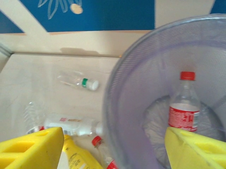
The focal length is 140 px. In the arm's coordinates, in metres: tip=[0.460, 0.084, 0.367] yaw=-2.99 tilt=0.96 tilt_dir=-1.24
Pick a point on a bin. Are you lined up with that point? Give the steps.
Bin: at (133, 105)
Going straight down, the gripper lands at: (143, 150)
Error right in the image ≈ -0.001 m
Error up in the image ≈ 0.074 m
Image right, in the arm's axes = (cos(yaw), sin(yaw)) = (cos(-2.99), sin(-2.99)) = (-0.989, -0.151)
Image up, in the arm's axes = (-sin(yaw), cos(yaw)) = (0.151, -0.989)
Move = error right × image right + error up × image up = -0.001 × (-0.989, -0.151) + 0.074 × (0.151, -0.989) = (0.012, -0.073) m
Goal = tip + move = (0.460, 0.084) + (0.012, -0.073) = (0.472, 0.011) m
Length of the move = √(0.012² + (-0.073)²) = 0.074 m
Lined up (within 0.02 m)? 0.074 ≥ 0.02, so no
